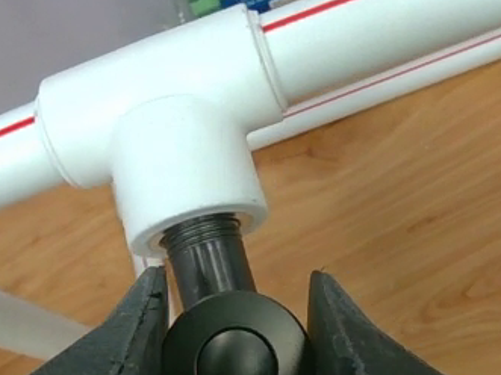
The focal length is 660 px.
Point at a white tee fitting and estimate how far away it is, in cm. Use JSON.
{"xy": [123, 133], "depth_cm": 16.8}
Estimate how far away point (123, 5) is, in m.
0.605
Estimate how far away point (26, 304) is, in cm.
32.6
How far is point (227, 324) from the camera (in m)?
0.125
